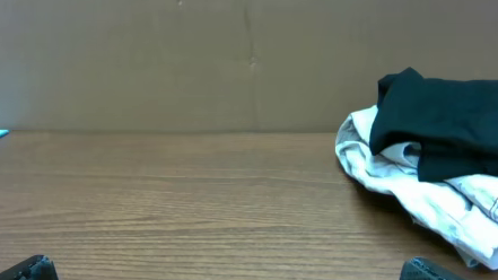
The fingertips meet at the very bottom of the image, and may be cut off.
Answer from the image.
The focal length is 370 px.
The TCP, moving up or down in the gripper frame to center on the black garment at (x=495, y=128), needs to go 2.3 in down.
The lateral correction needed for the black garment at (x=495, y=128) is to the right.
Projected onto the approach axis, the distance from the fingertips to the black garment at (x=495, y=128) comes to 9.6 in.
